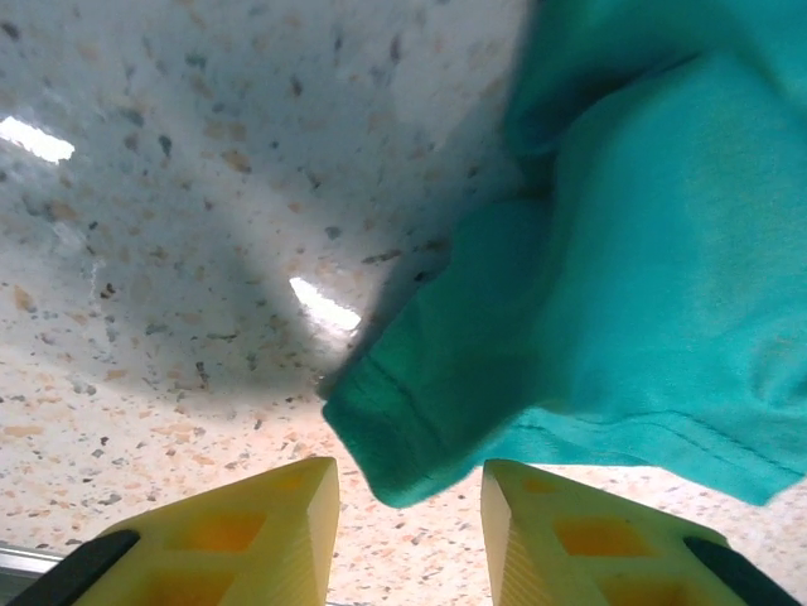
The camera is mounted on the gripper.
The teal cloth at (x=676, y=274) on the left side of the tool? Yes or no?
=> no
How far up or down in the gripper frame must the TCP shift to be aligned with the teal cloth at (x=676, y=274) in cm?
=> 3.7cm up
